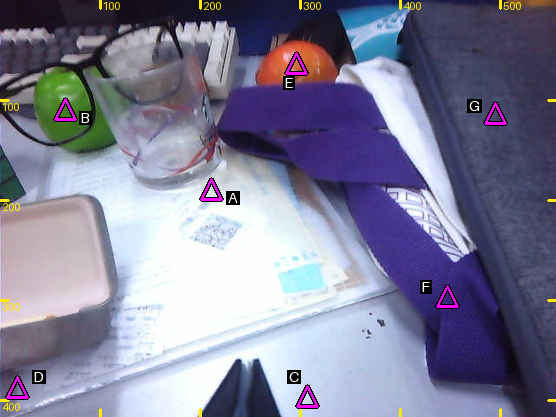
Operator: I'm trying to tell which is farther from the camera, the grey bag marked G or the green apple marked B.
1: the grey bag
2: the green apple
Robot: 2
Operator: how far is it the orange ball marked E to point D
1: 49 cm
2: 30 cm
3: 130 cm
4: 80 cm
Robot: 2
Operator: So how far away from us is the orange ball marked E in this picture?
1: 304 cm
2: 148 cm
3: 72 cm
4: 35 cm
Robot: 4
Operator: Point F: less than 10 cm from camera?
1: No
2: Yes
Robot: 1
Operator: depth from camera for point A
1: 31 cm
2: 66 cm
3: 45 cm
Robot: 1
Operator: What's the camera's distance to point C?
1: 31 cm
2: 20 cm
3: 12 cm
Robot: 2
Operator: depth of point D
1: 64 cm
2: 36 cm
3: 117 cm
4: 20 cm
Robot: 4
